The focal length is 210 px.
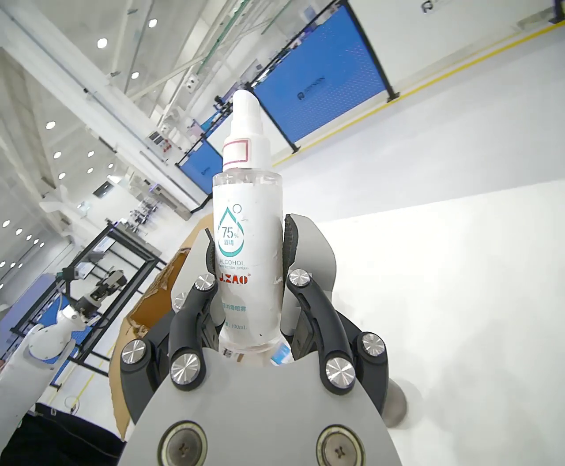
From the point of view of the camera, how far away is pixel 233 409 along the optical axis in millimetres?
64

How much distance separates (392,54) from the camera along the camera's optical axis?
196.2 cm

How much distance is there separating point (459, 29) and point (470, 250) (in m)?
2.636

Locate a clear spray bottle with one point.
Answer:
(247, 247)

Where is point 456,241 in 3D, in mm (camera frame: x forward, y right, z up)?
(291, 276, -19)

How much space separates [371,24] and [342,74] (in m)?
0.516

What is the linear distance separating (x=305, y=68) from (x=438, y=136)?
176.9 cm

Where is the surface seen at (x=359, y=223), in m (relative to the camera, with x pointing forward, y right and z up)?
(0.449, 0.194, 0.009)

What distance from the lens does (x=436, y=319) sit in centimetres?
25.2

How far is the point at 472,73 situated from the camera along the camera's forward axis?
61.45 inches

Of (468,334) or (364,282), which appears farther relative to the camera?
(364,282)

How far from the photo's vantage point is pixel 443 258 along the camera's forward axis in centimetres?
29.0

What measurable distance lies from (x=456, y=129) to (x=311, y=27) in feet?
6.153

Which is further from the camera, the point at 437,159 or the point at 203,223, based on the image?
the point at 437,159

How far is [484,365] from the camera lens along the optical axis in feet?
0.635

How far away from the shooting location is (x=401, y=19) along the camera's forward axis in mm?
1730

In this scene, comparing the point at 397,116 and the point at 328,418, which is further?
the point at 397,116

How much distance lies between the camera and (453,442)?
0.172m
